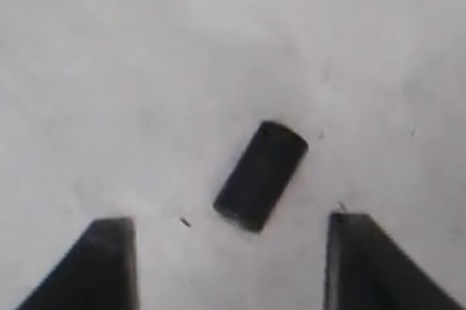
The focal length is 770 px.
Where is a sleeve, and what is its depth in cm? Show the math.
Position in the image: (261, 175)
Opposite edges: (234, 222), (289, 129)
Span in the image = √((289 − 234)² + (222 − 129)²) = 108 px
Actual span ≈ 3.3 cm
Distance from the camera = focal length × actual span ÷ span in the image = 770 × 3.3 ÷ 108 = 23.5 cm
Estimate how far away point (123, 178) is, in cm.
22.8
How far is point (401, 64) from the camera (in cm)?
25.1
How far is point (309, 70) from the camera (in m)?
0.24
